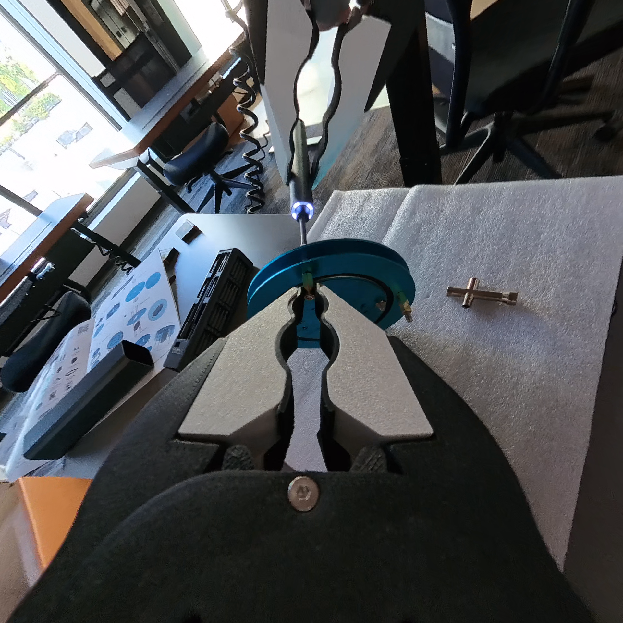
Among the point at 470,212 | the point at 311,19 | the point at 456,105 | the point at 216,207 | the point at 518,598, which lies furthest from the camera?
the point at 216,207

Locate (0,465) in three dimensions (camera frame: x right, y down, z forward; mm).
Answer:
(-500, 248, 421)

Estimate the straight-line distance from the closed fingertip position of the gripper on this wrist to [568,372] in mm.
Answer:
166

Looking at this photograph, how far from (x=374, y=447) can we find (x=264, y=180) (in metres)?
2.306

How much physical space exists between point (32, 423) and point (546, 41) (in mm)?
1421

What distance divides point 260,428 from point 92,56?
338.9 cm

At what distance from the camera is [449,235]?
24.6 cm

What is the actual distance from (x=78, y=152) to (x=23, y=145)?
37.9cm

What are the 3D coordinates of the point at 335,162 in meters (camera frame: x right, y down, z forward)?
(0.162, -0.984, 1.725)

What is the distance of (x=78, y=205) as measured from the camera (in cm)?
98.7

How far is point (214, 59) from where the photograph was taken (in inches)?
47.77

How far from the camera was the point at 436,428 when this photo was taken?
0.215ft

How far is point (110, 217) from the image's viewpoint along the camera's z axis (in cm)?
263.3

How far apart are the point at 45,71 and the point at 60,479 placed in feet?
12.045

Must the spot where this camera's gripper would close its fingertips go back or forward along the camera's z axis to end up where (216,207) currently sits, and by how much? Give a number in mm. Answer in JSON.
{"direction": "forward", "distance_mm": 1788}

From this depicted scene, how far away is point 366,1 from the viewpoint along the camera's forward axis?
5.50 inches

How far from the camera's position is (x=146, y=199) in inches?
111.40

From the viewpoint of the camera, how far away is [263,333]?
0.098 metres

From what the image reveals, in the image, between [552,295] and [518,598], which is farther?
[552,295]

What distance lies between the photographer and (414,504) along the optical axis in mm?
49

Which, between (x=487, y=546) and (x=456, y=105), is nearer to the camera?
(x=487, y=546)

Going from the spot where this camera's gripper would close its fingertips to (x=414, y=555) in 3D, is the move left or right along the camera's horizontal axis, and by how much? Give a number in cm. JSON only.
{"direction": "right", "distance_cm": 1.7}

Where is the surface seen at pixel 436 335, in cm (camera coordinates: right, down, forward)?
(9.9, 1.9, 20.7)

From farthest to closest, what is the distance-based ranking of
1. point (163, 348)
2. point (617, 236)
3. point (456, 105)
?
point (456, 105) → point (163, 348) → point (617, 236)

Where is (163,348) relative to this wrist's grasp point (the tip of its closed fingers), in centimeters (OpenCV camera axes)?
(-21.6, 6.8, 22.9)

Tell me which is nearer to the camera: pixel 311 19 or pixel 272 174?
pixel 311 19

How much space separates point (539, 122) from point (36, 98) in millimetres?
3684
